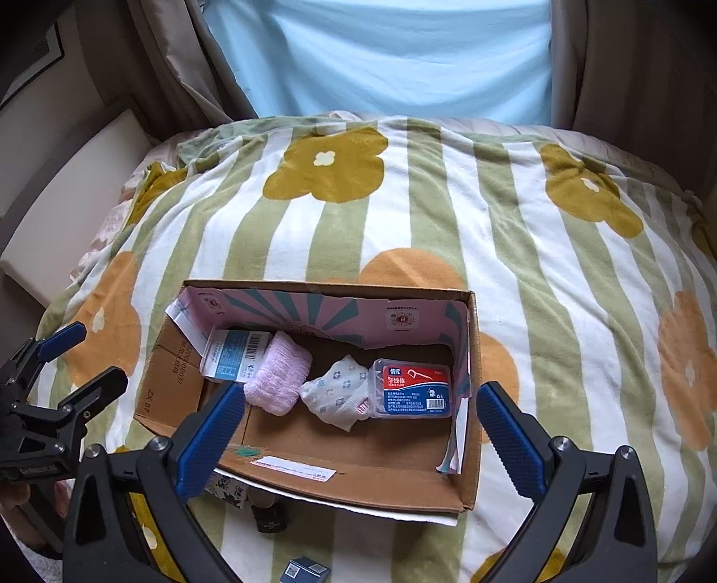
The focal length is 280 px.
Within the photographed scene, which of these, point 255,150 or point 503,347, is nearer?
point 503,347

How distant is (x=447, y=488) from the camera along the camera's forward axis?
16.2 cm

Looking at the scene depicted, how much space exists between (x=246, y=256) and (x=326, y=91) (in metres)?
0.741

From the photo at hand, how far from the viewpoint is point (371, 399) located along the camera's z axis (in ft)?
0.782

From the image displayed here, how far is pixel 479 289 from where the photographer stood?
0.308m

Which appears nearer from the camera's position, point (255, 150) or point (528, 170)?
point (528, 170)

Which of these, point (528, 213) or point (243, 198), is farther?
point (243, 198)

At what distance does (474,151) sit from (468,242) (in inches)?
10.52

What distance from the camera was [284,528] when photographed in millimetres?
218

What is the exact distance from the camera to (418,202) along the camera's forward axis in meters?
0.403

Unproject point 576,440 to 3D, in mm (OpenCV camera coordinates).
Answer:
(221, 135, 190)

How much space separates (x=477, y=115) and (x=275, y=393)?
967 mm

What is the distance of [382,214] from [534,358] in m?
0.287

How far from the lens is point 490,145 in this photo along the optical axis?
457 millimetres

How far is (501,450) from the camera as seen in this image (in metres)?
0.080

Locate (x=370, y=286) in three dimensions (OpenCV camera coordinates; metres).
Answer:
(0.010, -0.017, 0.226)

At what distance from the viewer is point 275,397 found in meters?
0.253

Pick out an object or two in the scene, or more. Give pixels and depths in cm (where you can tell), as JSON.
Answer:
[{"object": "pink fluffy roll", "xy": [278, 379], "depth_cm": 25.3}, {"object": "dark jar", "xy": [269, 516], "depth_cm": 21.6}, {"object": "clear dental floss box", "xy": [414, 388]}, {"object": "small blue box", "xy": [304, 572]}, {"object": "open cardboard box", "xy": [466, 476], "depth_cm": 14.6}, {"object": "striped flower blanket", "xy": [560, 287], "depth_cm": 29.8}]
